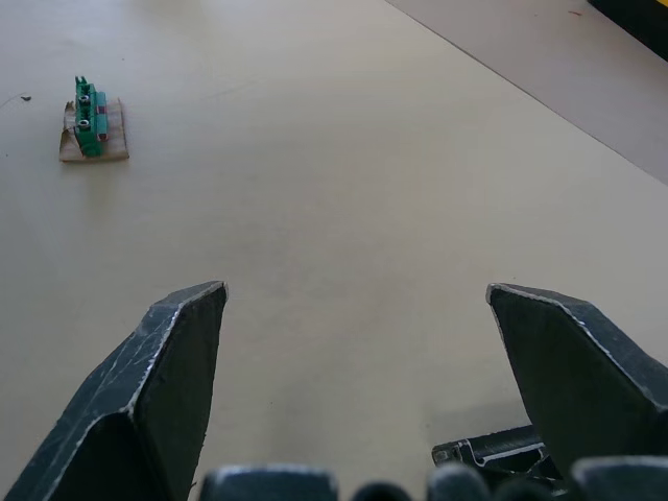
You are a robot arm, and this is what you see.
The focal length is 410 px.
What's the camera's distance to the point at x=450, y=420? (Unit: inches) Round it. 6
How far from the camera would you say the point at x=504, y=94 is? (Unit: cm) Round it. 31
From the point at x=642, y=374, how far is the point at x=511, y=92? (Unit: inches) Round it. 12
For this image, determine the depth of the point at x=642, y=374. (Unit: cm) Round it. 6
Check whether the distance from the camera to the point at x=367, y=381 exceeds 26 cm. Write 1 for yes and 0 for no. 0
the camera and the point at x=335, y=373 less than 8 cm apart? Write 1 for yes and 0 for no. 0
